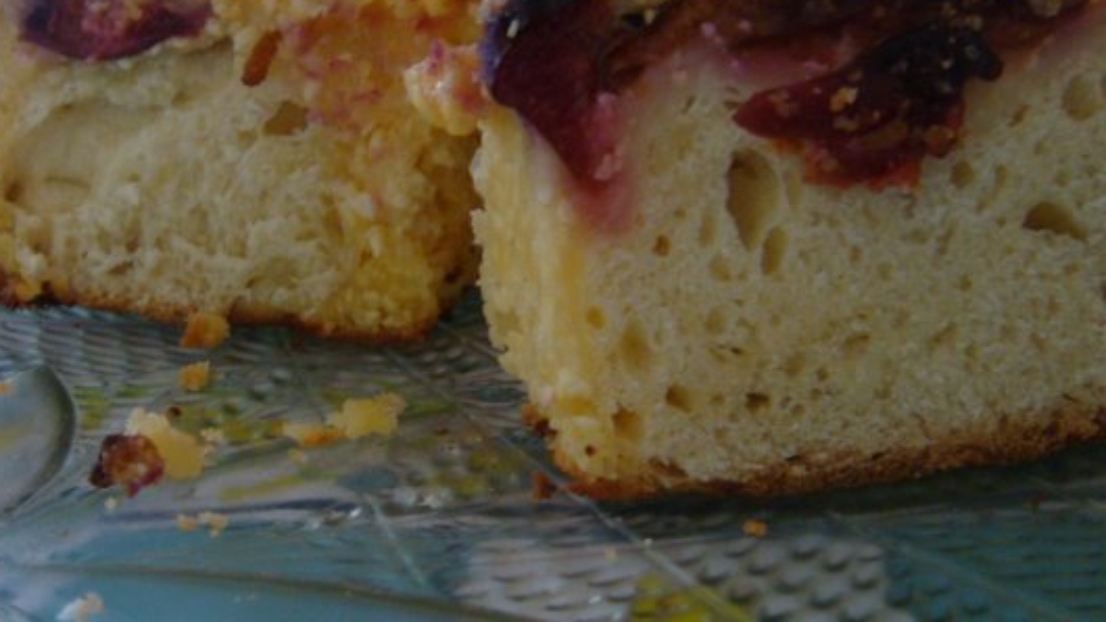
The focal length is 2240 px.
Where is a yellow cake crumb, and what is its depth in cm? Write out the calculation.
Position in the image: (351, 420)
Endpoints: (284, 435), (403, 405)
Size in the image = sqrt((403 - 284)**2 + (435 - 405)**2) = 123 px
True size ~ 1.3 cm
Depth = focal length * true size / size in the image = 2240 * 1.3 / 123 = 23.7 cm
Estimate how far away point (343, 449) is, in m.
0.23
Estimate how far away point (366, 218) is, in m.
0.26
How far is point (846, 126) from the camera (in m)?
0.21
